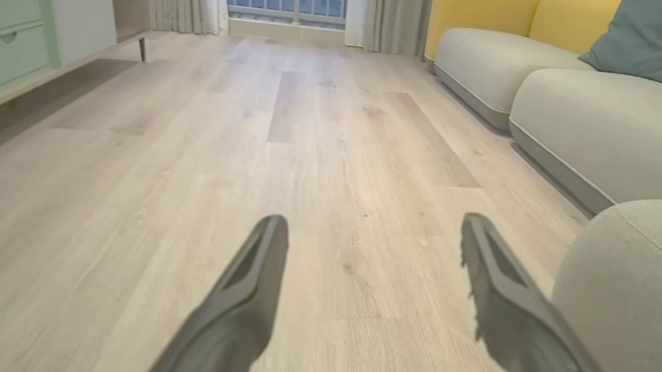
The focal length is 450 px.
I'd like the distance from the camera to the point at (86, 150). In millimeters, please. Relative to the camera, the point at (86, 150) sits at a depth of 1449 mm.
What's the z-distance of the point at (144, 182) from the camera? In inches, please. The point at (144, 182) lies at roughly 50.4 in from the camera.
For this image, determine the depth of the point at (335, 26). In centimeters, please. From the viewpoint of this photo, the point at (335, 26) is 381.2 cm away.
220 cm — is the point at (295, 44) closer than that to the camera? no
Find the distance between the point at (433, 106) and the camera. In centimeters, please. The distance from the camera to the point at (433, 106) is 221.6 cm.
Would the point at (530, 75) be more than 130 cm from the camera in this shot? yes
